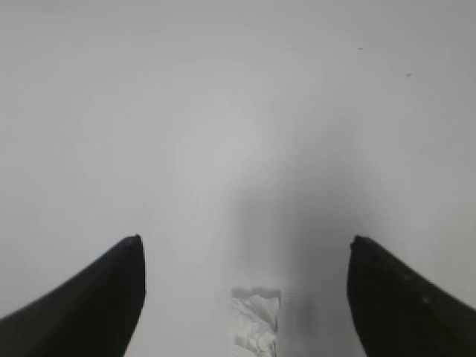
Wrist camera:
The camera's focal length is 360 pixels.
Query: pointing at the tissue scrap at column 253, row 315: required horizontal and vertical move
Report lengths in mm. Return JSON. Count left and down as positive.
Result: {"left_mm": -9, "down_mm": 169}
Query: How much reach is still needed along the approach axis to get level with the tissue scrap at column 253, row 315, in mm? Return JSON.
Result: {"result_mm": 164}
